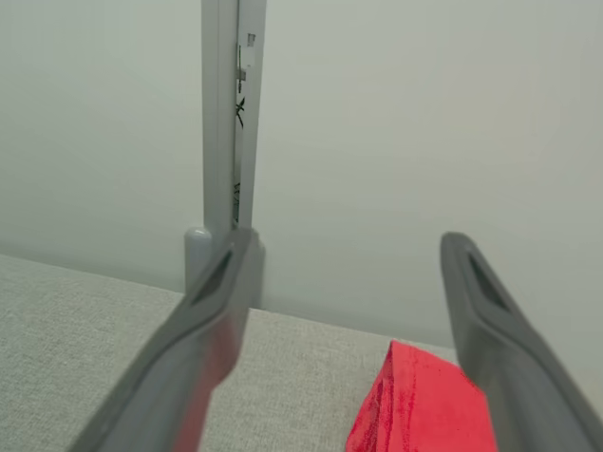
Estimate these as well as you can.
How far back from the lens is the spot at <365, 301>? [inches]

Depth: 25.5 inches.

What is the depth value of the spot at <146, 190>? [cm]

Estimated at 62.2 centimeters.

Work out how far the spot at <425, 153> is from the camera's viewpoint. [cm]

About 51.2 centimeters from the camera.

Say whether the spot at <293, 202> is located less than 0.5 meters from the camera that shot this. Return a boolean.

false

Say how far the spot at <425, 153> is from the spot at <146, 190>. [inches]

I get 14.1 inches.

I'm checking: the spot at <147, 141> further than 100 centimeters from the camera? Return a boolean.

false

